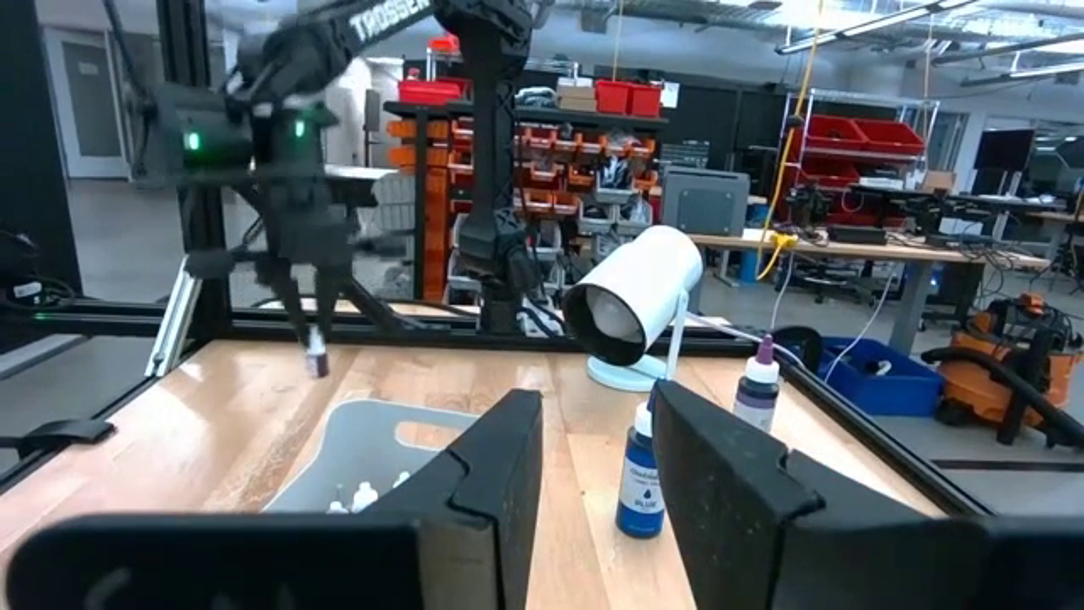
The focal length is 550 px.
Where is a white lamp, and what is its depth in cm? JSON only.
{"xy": [622, 304], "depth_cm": 57.1}
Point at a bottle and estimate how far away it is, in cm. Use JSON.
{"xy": [641, 507], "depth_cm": 37.0}
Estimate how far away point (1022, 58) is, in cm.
422.9
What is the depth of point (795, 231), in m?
2.281
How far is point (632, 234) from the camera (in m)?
2.024
